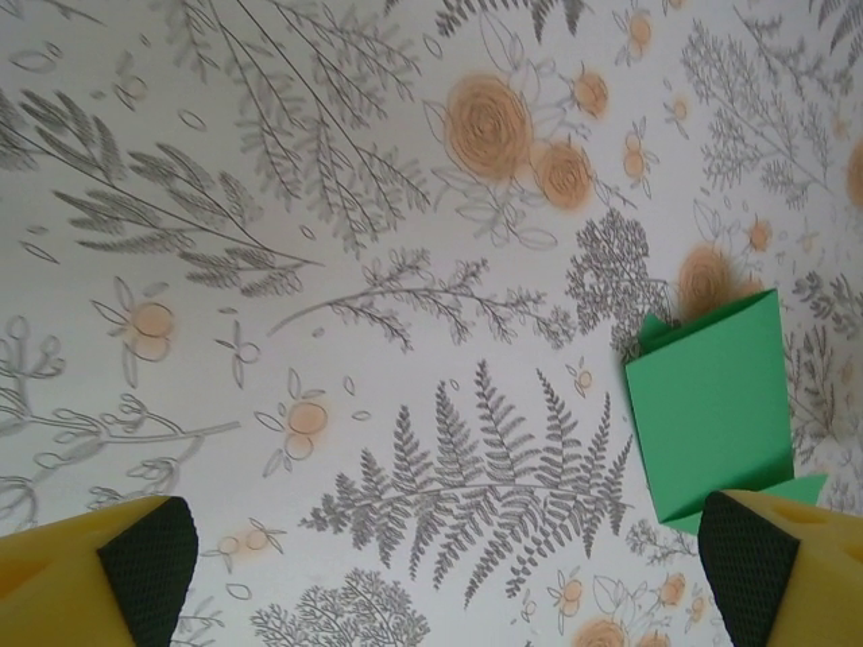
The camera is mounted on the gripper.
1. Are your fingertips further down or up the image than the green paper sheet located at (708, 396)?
down
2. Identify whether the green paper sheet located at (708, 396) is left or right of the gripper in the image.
right
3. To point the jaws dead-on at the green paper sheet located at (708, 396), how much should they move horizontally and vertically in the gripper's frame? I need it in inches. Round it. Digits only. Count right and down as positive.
5, 3
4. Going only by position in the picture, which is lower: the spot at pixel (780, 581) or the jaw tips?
the spot at pixel (780, 581)
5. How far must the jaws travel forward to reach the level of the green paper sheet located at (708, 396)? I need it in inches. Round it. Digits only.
6
